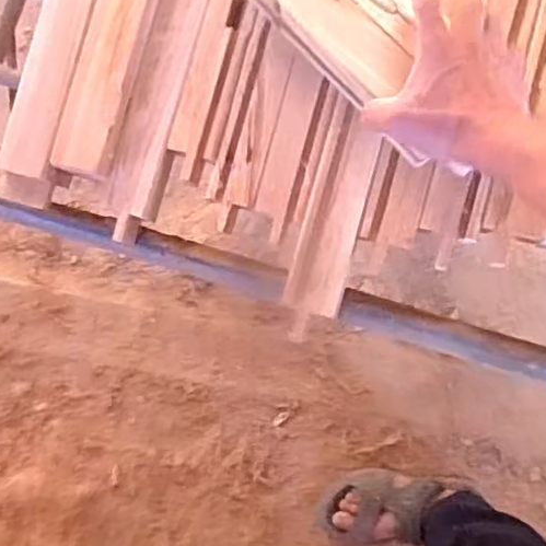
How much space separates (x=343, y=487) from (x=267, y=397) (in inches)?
7.62

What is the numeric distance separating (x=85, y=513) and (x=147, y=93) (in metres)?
0.77

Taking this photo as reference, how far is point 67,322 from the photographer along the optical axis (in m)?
1.20

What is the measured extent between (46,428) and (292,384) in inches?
17.08

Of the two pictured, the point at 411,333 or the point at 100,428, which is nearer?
the point at 411,333

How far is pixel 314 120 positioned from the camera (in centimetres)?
64.4

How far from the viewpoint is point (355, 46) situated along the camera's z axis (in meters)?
0.57

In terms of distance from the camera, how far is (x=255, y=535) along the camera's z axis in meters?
1.17

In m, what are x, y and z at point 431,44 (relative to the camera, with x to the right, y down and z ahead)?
(0.121, -0.177, 0.530)

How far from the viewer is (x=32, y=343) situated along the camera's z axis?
1.18 m

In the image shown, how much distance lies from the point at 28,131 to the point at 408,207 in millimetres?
384

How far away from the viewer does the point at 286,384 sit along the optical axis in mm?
1202

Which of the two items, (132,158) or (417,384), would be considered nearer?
(132,158)

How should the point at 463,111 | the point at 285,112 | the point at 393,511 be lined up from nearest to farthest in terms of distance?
1. the point at 463,111
2. the point at 285,112
3. the point at 393,511

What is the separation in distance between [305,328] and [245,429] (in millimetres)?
205

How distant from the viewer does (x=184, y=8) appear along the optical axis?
666 mm

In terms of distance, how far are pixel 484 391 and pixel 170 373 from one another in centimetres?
54.0

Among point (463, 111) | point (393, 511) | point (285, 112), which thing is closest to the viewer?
point (463, 111)

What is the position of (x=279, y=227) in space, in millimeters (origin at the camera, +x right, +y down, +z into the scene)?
(5, -44, 646)

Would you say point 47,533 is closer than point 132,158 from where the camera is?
No

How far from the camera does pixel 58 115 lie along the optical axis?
2.185 ft

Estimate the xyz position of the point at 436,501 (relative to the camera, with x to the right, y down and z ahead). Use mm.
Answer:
(262, 371, 1151)

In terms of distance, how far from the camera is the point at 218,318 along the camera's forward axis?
1.24 m
